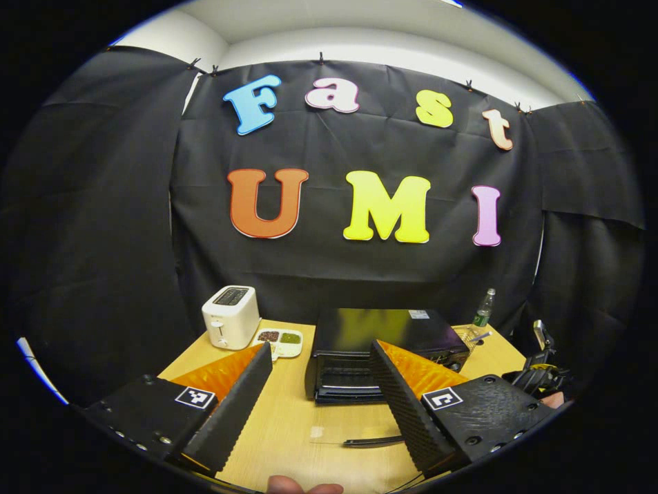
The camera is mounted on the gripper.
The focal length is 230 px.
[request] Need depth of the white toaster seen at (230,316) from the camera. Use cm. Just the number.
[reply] 49
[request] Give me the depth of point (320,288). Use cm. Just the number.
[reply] 78
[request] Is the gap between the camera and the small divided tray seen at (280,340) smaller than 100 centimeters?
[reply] Yes
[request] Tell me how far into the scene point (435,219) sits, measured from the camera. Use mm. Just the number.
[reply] 758
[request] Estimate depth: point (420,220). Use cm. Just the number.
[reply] 76
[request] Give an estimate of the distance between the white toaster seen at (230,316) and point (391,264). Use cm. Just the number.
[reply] 57
